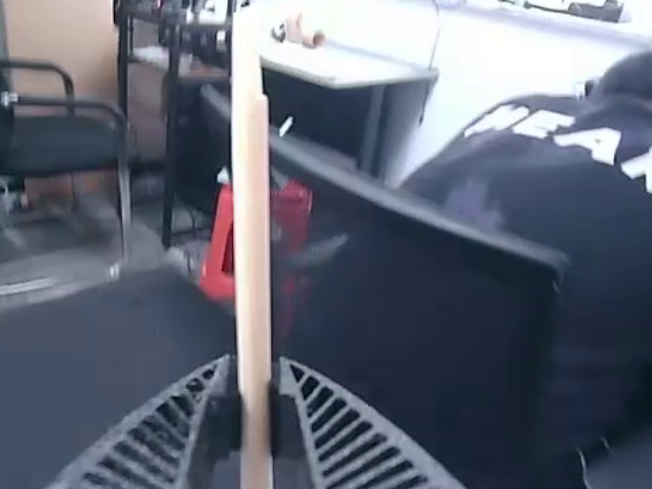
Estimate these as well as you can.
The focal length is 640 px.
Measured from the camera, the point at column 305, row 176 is 0.565 m away.
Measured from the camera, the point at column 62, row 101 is 1.817 m away.
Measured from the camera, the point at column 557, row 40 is 2.186 m away.
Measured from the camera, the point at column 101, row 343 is 0.593 m away.
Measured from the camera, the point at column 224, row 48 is 2.283 m away.
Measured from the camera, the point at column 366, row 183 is 0.532 m away.
